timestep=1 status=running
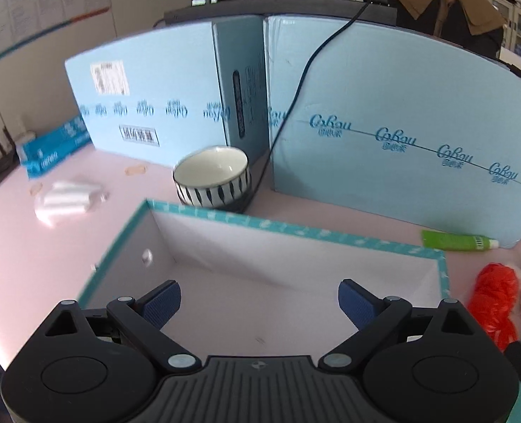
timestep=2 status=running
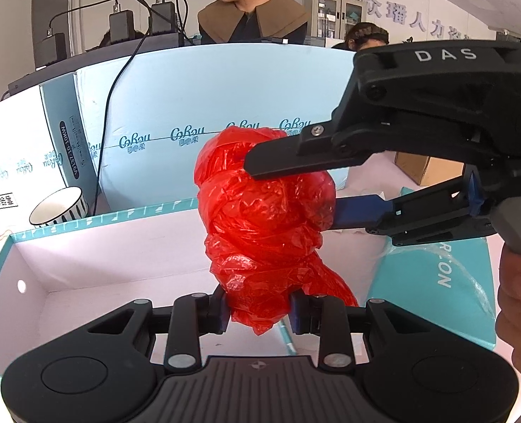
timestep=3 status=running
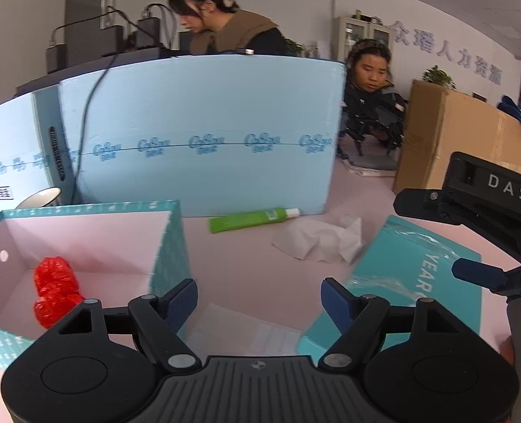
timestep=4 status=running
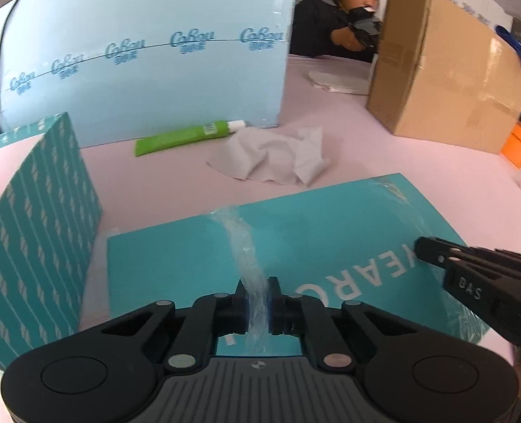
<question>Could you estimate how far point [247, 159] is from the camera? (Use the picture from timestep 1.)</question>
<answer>~36.3 centimetres</answer>
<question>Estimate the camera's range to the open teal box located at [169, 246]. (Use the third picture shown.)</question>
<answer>~23.4 centimetres</answer>
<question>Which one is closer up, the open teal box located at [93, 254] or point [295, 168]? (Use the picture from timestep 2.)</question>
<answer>point [295, 168]</answer>
